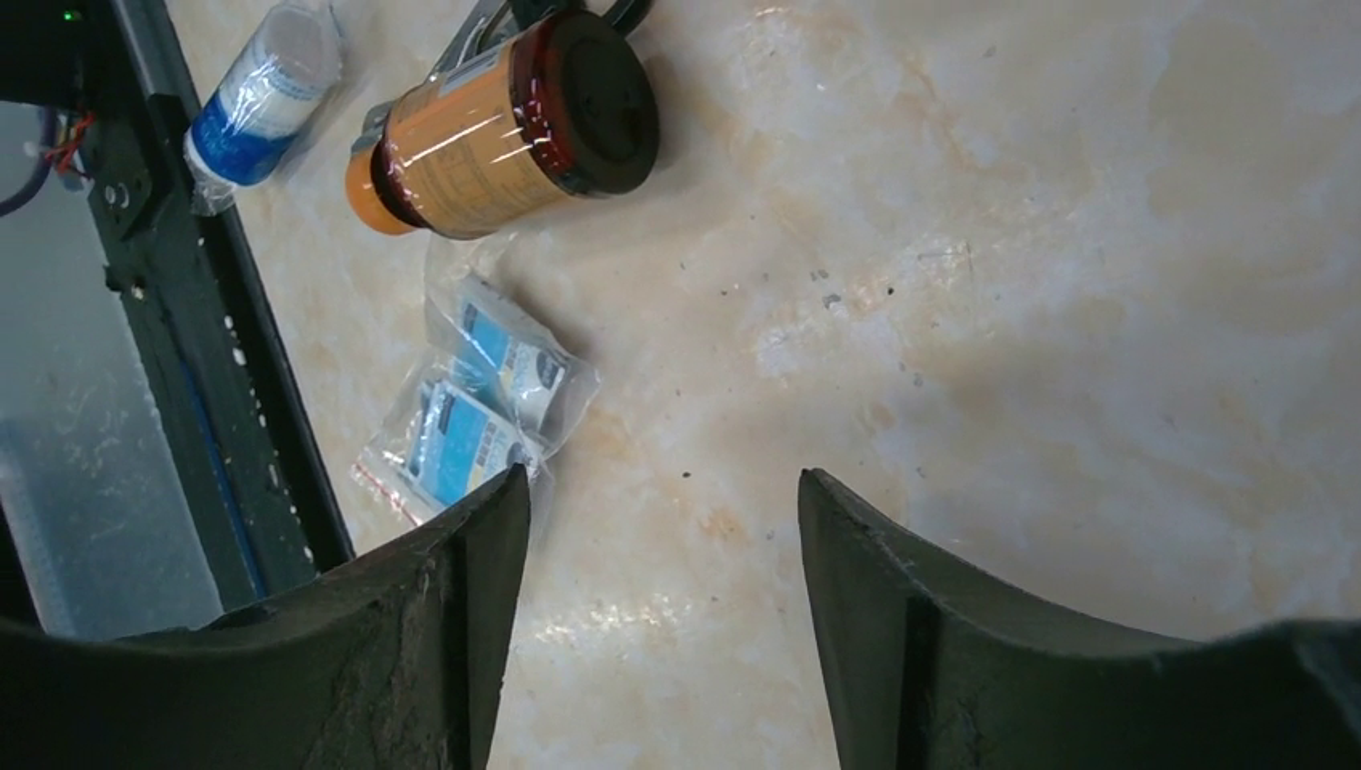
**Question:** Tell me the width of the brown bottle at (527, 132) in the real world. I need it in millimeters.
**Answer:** 39 mm

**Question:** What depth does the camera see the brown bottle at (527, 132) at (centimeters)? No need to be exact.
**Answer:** 16 cm

